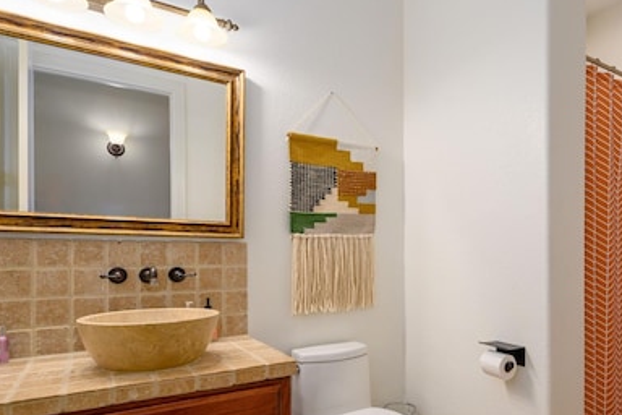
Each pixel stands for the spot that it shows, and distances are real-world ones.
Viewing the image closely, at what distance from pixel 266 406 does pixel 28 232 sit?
39.7 inches

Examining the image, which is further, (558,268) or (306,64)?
(306,64)

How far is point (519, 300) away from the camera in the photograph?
1.51 metres

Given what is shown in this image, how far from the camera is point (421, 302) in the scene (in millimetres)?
2099

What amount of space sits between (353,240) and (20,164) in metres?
1.31

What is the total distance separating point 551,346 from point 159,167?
168 centimetres

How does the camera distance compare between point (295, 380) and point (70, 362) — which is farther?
point (295, 380)

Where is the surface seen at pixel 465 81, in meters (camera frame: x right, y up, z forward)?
(0.72, 0.57, 1.90)

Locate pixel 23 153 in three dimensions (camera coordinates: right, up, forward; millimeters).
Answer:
(-957, 165, 1664)

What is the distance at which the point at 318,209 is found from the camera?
2050mm

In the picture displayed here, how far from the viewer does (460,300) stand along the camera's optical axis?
1.82 metres

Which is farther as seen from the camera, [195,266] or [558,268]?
[195,266]

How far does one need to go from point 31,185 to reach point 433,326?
1737mm

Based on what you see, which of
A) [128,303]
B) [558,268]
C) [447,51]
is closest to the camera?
[558,268]

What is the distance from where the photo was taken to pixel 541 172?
1462mm

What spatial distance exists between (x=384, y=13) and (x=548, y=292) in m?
1.72

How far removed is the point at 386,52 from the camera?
7.67 feet

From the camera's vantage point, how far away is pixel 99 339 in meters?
1.29

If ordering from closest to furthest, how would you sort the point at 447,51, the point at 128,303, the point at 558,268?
the point at 558,268
the point at 128,303
the point at 447,51

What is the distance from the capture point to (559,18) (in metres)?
1.53

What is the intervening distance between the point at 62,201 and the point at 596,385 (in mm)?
2283

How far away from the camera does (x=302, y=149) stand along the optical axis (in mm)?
2056

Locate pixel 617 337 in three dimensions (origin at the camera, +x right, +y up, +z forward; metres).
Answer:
(1.45, -0.61, 1.70)
